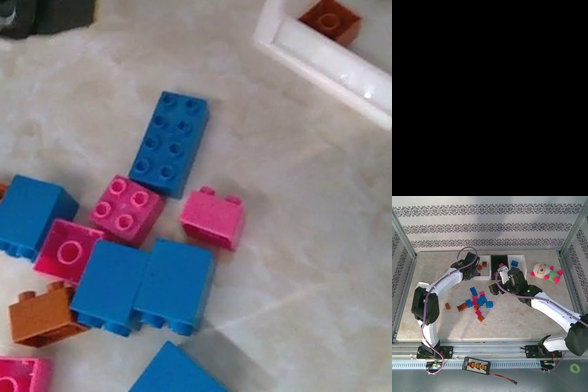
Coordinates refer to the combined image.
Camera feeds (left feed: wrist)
In reality, the long blue brick at [170, 142] is 3.5 cm wide.
The estimated depth of the long blue brick at [170, 142] from the camera is 31.2 cm.
The span of the long blue brick at [170, 142] along its longest direction is 6.4 cm.
